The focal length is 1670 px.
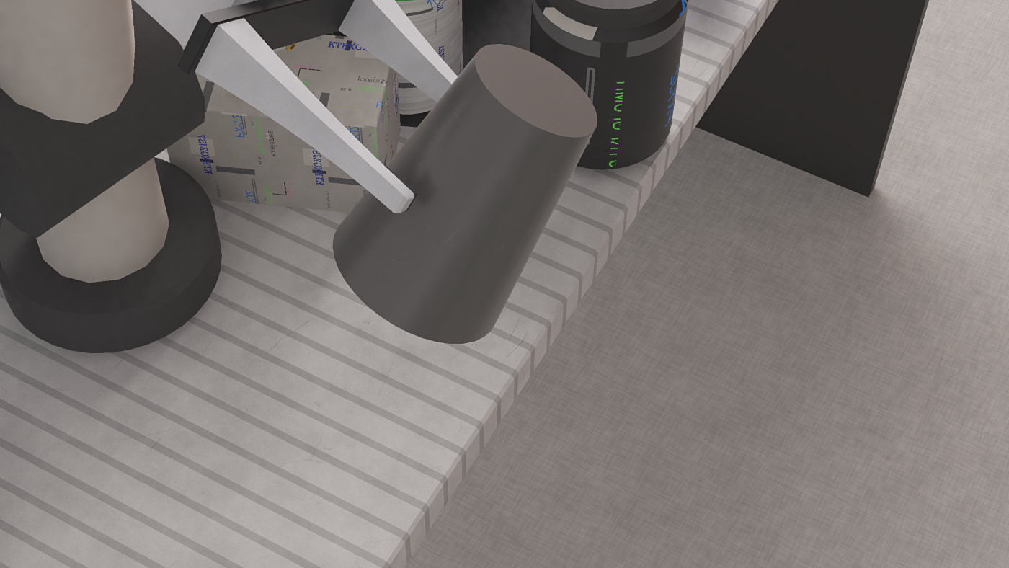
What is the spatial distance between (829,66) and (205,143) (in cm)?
108.9

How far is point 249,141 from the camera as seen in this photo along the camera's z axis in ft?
3.138

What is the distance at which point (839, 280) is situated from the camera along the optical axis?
6.358 ft

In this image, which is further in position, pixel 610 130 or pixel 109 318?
pixel 610 130

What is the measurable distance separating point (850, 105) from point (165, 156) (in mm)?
1089

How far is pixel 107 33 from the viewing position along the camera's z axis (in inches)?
30.49

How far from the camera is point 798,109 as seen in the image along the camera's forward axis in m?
1.966

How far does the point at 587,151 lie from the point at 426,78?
1.203ft

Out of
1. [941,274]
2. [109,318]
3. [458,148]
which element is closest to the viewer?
[458,148]

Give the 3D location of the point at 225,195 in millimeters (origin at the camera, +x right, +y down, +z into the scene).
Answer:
(-167, -53, 999)

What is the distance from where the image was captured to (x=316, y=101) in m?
0.578

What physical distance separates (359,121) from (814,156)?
1167mm

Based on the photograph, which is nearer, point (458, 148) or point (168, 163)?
point (458, 148)

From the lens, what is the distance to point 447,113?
22.54 inches

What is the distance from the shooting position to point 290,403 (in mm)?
917

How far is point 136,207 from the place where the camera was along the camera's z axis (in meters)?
0.894

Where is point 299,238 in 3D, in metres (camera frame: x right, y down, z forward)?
(-0.121, -0.027, 0.987)
